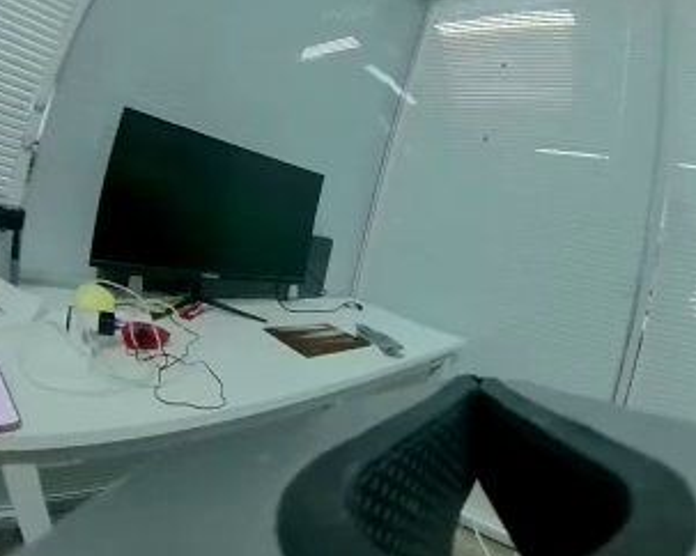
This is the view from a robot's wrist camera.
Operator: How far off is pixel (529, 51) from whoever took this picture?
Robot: It's roughly 1.09 m from the lens.
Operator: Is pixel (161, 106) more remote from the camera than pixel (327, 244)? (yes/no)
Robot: no
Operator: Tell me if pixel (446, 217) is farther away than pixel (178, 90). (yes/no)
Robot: yes
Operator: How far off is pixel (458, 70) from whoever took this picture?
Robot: Somewhere near 1.32 m.
